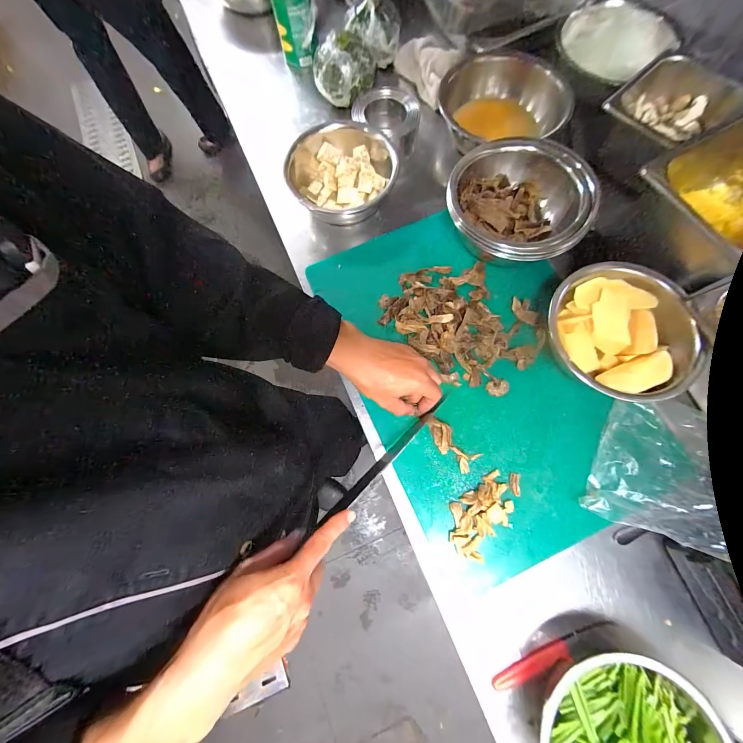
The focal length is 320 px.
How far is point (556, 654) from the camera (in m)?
0.363
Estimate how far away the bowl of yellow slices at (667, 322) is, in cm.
41.4
